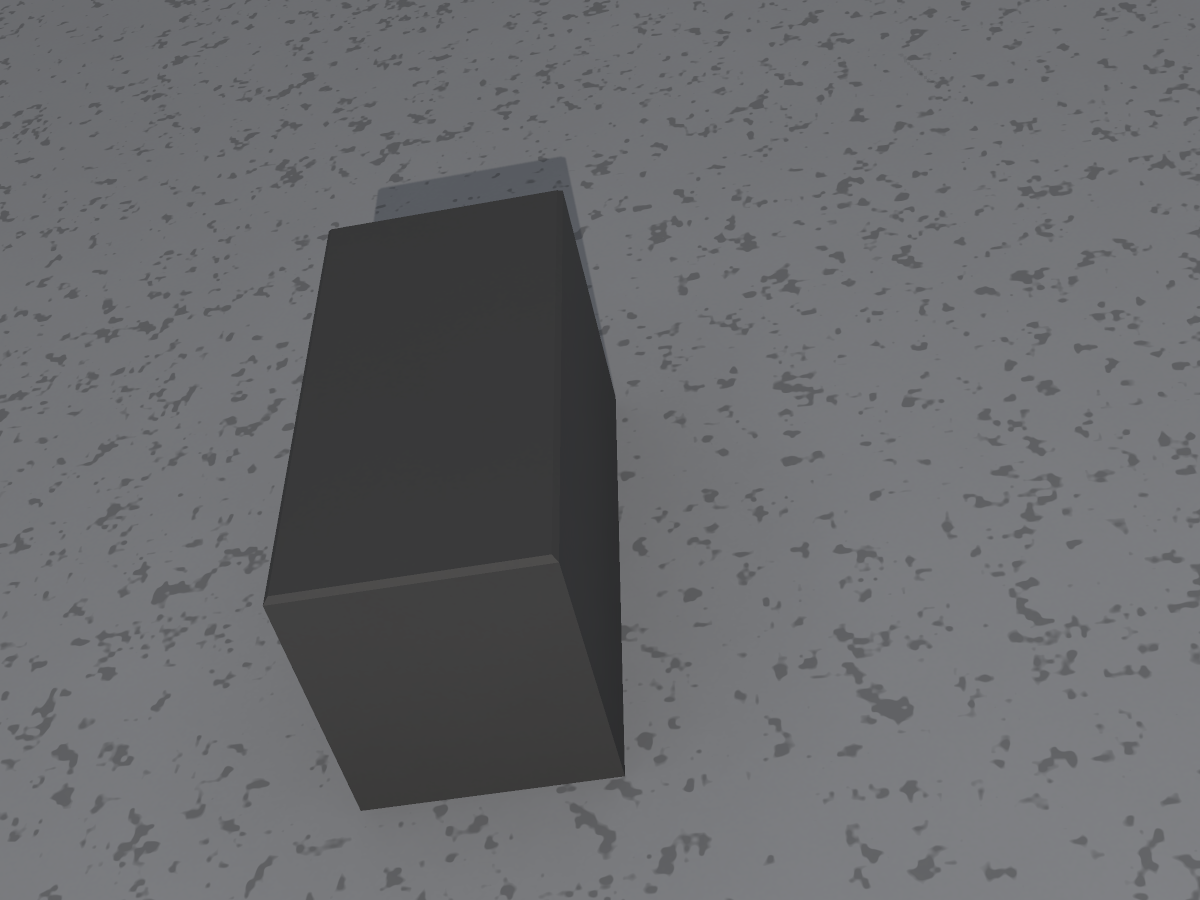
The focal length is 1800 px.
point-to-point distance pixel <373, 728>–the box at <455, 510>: 3.5 cm
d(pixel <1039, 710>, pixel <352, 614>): 9.6 cm
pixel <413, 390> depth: 25.6 cm
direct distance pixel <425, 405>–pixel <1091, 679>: 10.1 cm
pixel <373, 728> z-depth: 24.7 cm
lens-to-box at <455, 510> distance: 23.5 cm
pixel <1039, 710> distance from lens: 25.0 cm
